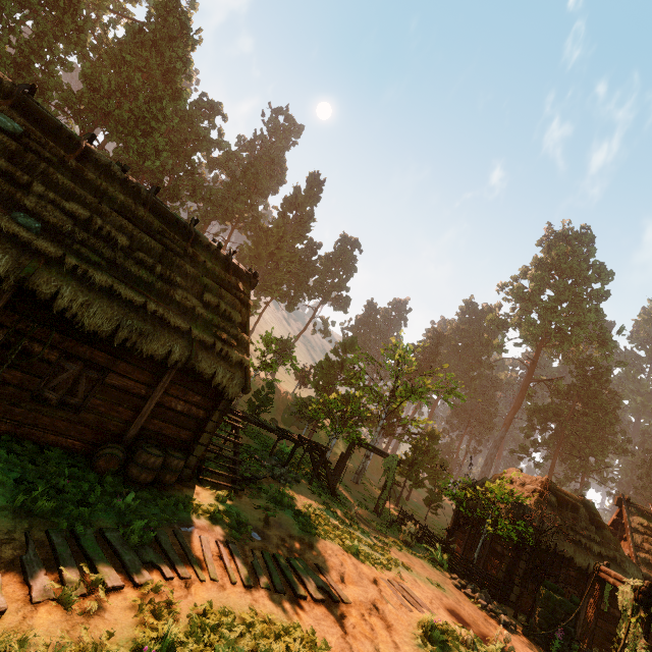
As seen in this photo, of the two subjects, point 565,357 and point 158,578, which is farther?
point 565,357

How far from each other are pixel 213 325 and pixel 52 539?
6.81 metres

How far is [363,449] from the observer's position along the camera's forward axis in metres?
47.6

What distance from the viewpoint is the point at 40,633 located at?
378cm

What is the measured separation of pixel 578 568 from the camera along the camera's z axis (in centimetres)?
1606

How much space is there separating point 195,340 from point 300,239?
4414 cm

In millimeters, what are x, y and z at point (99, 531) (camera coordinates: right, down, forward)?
(-4137, 3746, 5949)

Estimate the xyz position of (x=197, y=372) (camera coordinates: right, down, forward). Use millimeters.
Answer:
(-3817, 1373, 9656)

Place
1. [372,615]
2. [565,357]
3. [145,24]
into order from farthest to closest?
[565,357]
[145,24]
[372,615]

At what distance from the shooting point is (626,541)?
20438 millimetres

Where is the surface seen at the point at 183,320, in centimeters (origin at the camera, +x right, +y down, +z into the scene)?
(-434, -17, 995)

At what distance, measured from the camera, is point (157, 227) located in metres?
11.2

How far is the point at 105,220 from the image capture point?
375 inches

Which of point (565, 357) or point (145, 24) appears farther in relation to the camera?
point (565, 357)

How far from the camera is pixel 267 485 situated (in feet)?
43.4

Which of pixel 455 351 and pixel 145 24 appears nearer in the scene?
pixel 145 24

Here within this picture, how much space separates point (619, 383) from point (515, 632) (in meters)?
90.1

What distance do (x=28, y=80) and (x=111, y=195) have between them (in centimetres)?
2593

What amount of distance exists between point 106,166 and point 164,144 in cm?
2781

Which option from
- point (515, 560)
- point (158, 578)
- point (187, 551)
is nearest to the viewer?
point (158, 578)

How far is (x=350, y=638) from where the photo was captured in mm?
6742

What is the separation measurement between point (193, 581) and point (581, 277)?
224ft

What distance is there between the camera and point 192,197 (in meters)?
42.1
